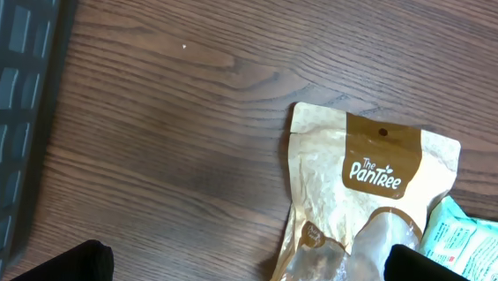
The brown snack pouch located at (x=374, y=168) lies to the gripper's right.
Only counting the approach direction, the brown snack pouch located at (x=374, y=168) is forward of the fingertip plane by 0.130 m.
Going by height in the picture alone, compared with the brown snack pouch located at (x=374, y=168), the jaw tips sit lower.
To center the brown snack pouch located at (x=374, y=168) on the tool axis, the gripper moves 0.103 m to the right and 0.037 m down.
